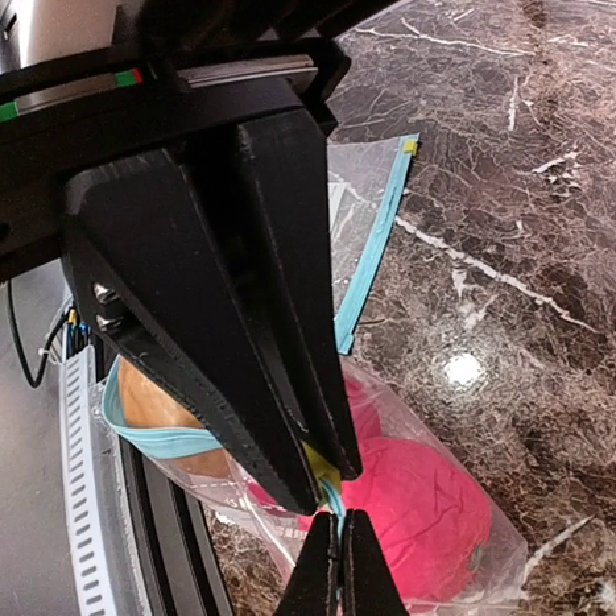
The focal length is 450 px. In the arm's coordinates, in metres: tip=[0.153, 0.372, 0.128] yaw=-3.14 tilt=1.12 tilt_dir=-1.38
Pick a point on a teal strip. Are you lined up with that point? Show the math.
Teal strip: pixel (354, 302)
Spot straight below the gripper: (387, 544)
Offset right in the image: about -0.036 m
Offset up in the image: about 0.155 m
Image right, in the arm's axes = (cos(yaw), sin(yaw)) = (cos(-3.14), sin(-3.14)) = (-1.000, -0.002)
Image up, in the arm's axes = (-sin(yaw), cos(yaw)) = (0.002, -1.000)
Move = offset right * image right + offset up * image up = -0.036 * (-1.000, -0.002) + 0.155 * (0.002, -1.000) = (0.036, -0.155) m
Target = tip + move = (0.153, 0.372) + (0.036, -0.155) = (0.189, 0.217) m
Length of the move = sqrt(0.036^2 + (-0.155)^2) = 0.159 m
Lined up (within 0.02 m)? 0.159 >= 0.02, so no
